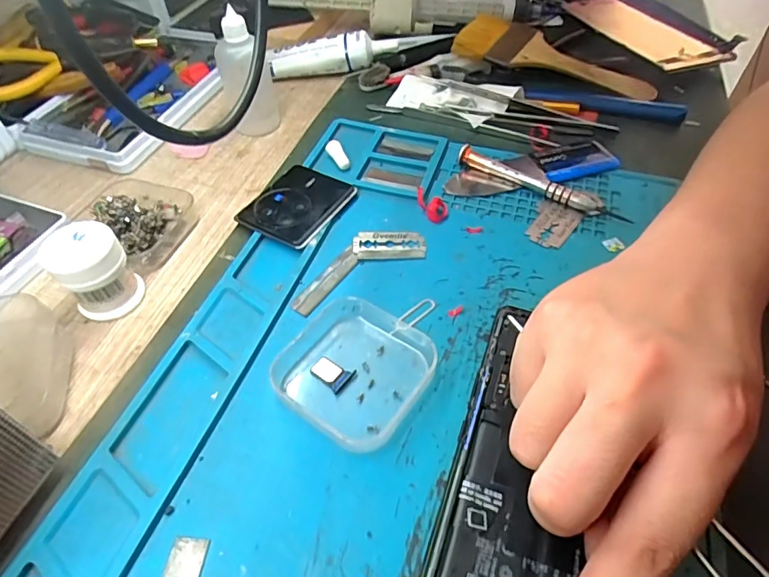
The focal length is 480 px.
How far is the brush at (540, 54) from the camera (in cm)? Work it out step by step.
Edges: (454, 39), (657, 90)
True size across the line of sight ≈ 17.6 cm
Apparent size = √((657 - 454)² + (90 - 39)²) = 209 px
Depth = focal length · true size / apparent size = 480 · 17.6 / 209 = 40.4 cm
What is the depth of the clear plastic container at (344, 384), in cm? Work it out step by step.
Edges: (269, 373), (435, 373)
True size across the line of sight ≈ 7.8 cm
Apparent size = 435 - 269 = 166 px
Depth = focal length · true size / apparent size = 480 · 7.8 / 166 = 22.6 cm
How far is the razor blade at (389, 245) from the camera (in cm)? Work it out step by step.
Edges: (351, 246), (426, 246)
True size across the line of sight ≈ 4.4 cm
Apparent size = 426 - 351 = 75 px
Depth = focal length · true size / apparent size = 480 · 4.4 / 75 = 28.2 cm
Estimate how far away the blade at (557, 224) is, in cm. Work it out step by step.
Edges: (564, 206), (543, 247)
True size across the line of sight ≈ 2.7 cm
Apparent size = √((564 - 543)² + (247 - 206)²) = 46 px
Depth = focal length · true size / apparent size = 480 · 2.7 / 46 = 28.2 cm
